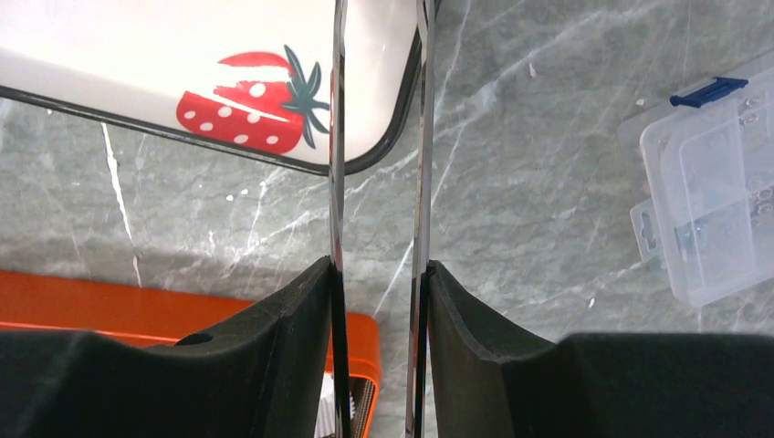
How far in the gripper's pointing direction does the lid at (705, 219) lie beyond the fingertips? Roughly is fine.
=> 7 centimetres.
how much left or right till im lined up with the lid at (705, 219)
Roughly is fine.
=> Right: 20 centimetres.
